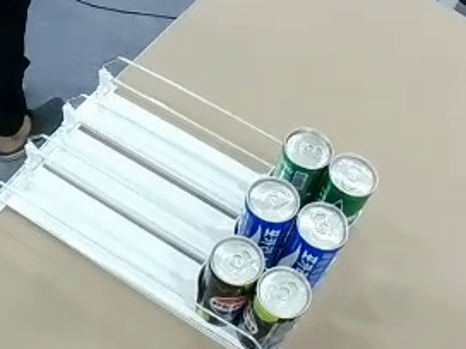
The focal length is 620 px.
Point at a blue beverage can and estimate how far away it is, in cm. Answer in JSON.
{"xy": [319, 235], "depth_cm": 56.2}
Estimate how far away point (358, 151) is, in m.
0.78
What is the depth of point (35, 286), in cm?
68.3
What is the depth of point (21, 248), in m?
0.70
